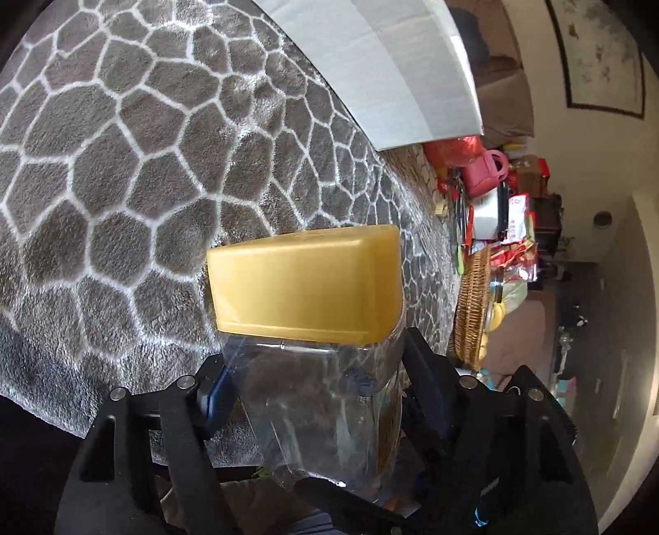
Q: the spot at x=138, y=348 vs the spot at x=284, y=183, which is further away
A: the spot at x=284, y=183
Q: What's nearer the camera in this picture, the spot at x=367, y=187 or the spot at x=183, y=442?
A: the spot at x=183, y=442
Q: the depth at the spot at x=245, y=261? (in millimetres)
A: 84 mm
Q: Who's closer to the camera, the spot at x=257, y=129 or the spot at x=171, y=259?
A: the spot at x=171, y=259
